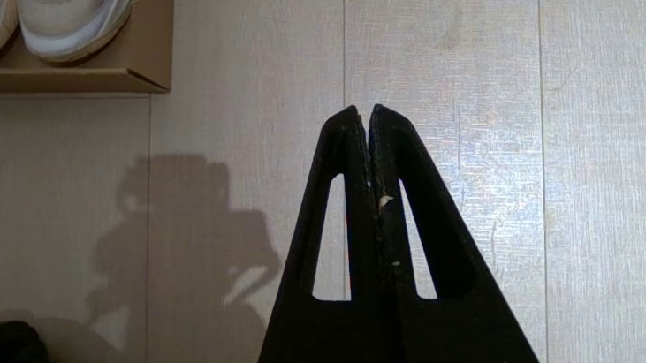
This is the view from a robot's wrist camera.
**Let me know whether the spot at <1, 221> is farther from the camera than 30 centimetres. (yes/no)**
Yes

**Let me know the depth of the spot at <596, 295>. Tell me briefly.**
The camera is separated from the spot at <596, 295> by 59.9 centimetres.

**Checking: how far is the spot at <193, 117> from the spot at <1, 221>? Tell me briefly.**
Straight-line distance, the spot at <193, 117> to the spot at <1, 221>: 23.5 centimetres.

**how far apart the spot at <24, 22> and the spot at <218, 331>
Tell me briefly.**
The 3D distance between the spot at <24, 22> and the spot at <218, 331> comes to 37.2 centimetres.

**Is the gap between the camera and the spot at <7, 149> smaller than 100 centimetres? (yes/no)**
Yes

